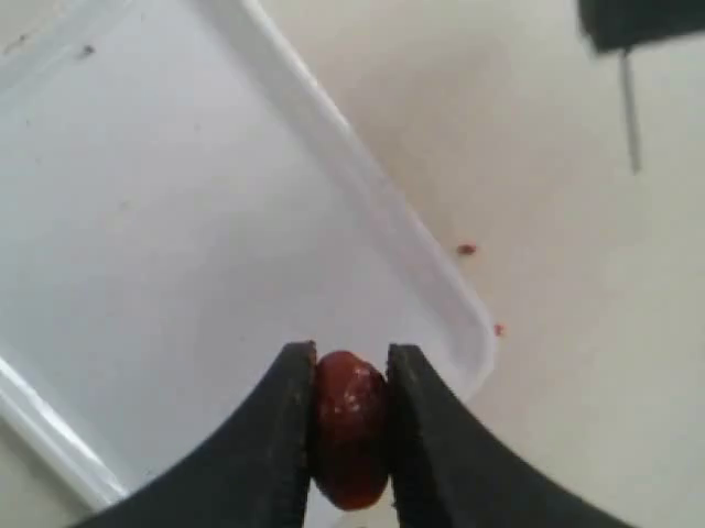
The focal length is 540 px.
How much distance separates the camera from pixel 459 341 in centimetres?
28.4

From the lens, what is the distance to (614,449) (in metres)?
0.310

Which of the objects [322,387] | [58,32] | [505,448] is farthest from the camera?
[58,32]

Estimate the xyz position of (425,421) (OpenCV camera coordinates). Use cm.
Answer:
(1.2, 2.8, 8.4)

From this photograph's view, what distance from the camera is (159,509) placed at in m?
0.060

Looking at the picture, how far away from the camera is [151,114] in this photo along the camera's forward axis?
0.803ft

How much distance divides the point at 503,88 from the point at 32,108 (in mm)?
220

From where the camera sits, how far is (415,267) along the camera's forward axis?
0.276 meters

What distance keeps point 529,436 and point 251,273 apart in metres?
0.176

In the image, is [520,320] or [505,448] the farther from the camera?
[520,320]

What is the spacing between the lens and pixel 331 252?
10.51 inches

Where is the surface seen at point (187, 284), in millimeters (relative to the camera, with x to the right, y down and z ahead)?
(-76, 21, 254)

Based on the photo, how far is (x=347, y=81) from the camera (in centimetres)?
26.2

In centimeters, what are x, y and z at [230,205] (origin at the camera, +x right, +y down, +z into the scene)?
(-5.7, -1.6, 25.5)

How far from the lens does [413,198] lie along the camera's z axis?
0.274 m

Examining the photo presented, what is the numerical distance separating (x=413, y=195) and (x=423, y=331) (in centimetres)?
7.1

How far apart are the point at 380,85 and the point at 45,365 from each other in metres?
0.201

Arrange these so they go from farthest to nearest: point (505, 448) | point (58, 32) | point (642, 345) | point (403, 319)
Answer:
point (642, 345), point (403, 319), point (58, 32), point (505, 448)

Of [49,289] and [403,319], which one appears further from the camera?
[403,319]

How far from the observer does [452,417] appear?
0.281ft

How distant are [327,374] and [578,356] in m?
0.235

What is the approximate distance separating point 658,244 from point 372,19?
0.653 feet

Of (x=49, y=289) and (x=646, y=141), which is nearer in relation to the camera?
(x=49, y=289)
